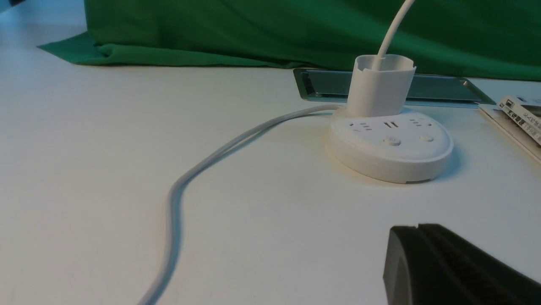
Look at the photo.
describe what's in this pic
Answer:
A white table with a round white power strip that has a white plug or adapter in it, a pale cord running across the table, a dark flat tray-like item and green cloth behind, and part of a black gripper at the lower right.
Between the point @ (392, 142) and the point @ (521, 112), which is nearer the lens?
Answer:
The point @ (392, 142).
Distance from camera: which is greater, the surface at (149, 73) or the surface at (232, 148)?
Answer:
The surface at (149, 73).
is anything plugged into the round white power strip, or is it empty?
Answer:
yes, something's plugged in
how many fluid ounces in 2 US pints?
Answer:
2 US pints is 32 US fluid ounces.
